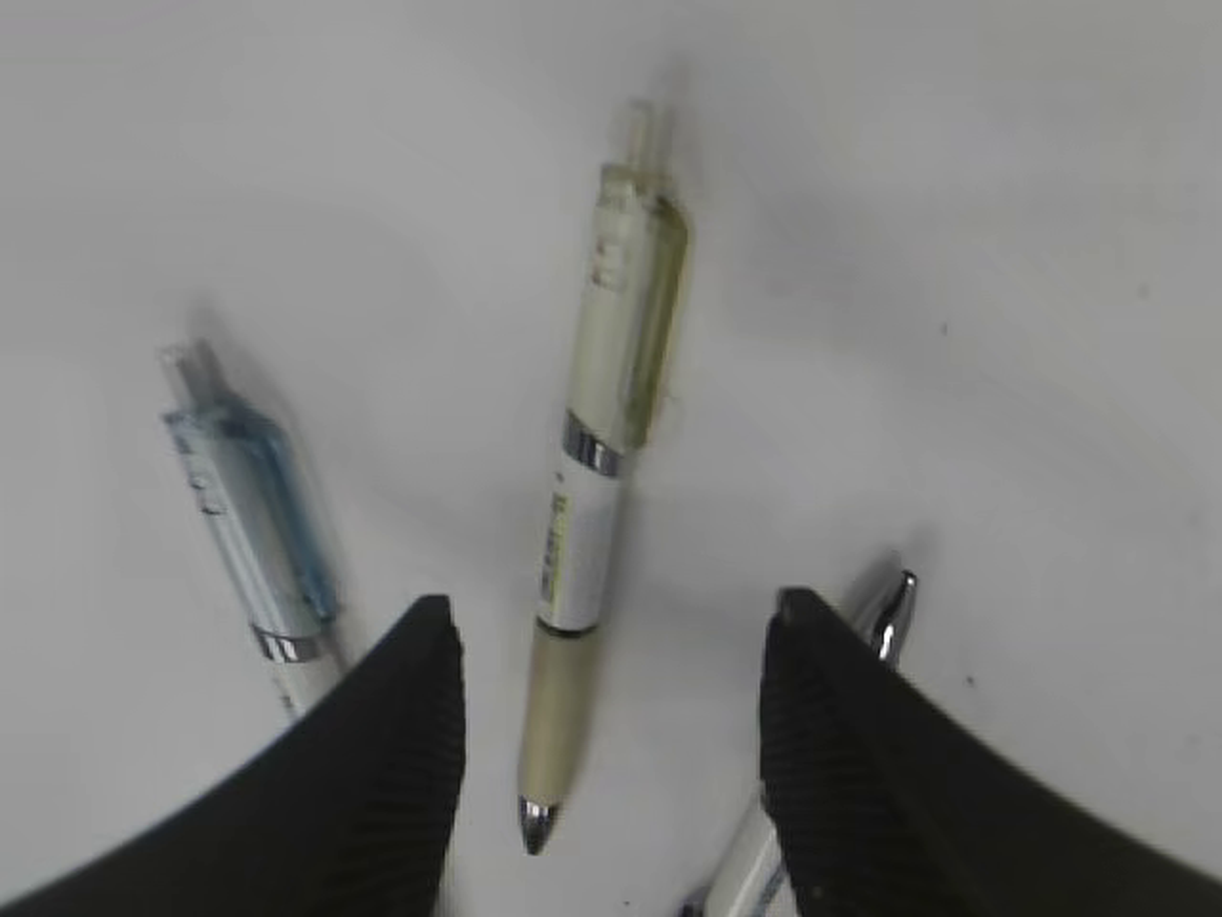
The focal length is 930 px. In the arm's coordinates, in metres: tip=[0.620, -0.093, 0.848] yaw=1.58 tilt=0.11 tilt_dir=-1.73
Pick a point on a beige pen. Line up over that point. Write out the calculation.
Beige pen: pixel (594, 514)
Where the gripper would land: (629, 467)
Offset right in the image ~ -0.006 m
Offset up in the image ~ -0.009 m
Image right, in the arm's axes = (cos(yaw), sin(yaw)) = (cos(1.58), sin(1.58)) = (-0.009, 1.000)
Image up, in the arm's axes = (-sin(yaw), cos(yaw)) = (-1.000, -0.009)
Move = offset right * image right + offset up * image up = -0.006 * (-0.009, 1.000) + (-0.009) * (-1.000, -0.009) = (0.009, -0.006) m
New position = tip + move = (0.620, -0.093) + (0.009, -0.006) = (0.629, -0.099) m
Distance to move = sqrt(0.009**2 + (-0.006)**2) = 0.011 m
Lined up to begin with (within 0.02 m)? 0.011 < 0.02, so yes
